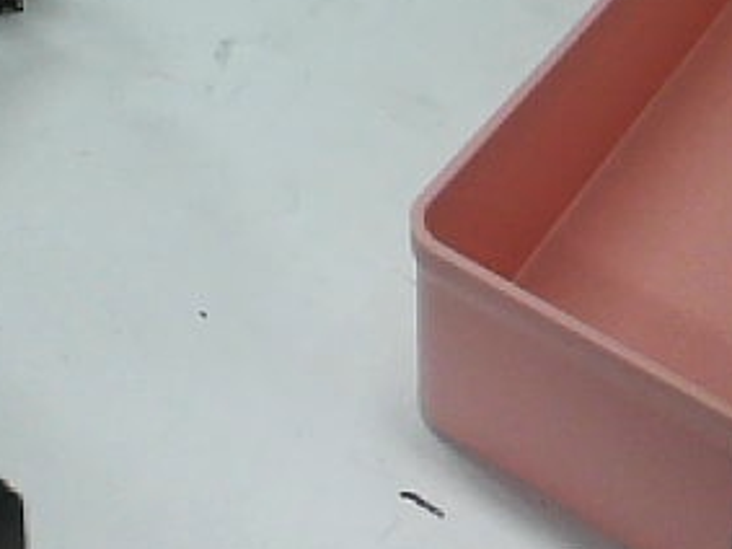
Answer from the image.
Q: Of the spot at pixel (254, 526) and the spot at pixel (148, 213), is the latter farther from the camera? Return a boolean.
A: true
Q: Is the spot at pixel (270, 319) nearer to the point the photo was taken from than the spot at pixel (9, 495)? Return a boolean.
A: false
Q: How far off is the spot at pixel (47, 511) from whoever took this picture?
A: Depth: 40.9cm.
